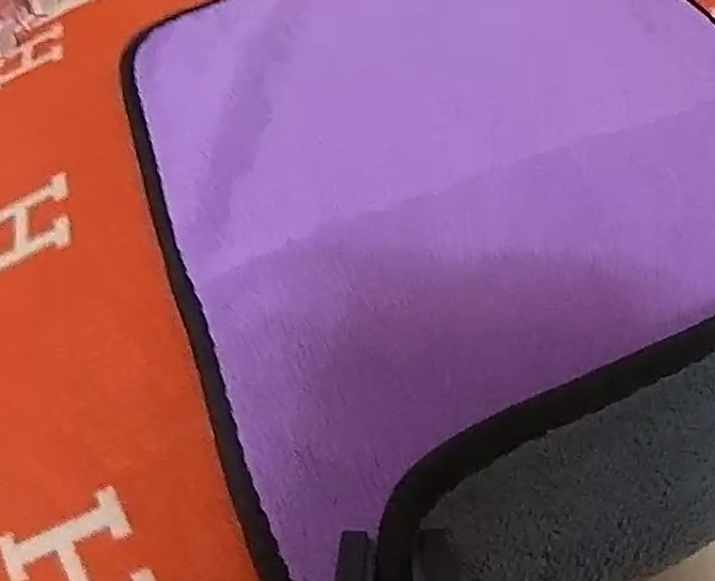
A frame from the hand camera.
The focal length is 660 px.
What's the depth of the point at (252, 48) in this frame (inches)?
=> 11.5 in
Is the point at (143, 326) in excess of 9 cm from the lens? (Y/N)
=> Y
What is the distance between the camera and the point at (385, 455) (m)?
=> 0.179 m
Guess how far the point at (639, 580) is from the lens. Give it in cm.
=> 13.6 cm
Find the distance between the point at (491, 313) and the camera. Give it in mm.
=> 202 mm
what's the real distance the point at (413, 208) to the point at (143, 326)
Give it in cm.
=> 10.1 cm
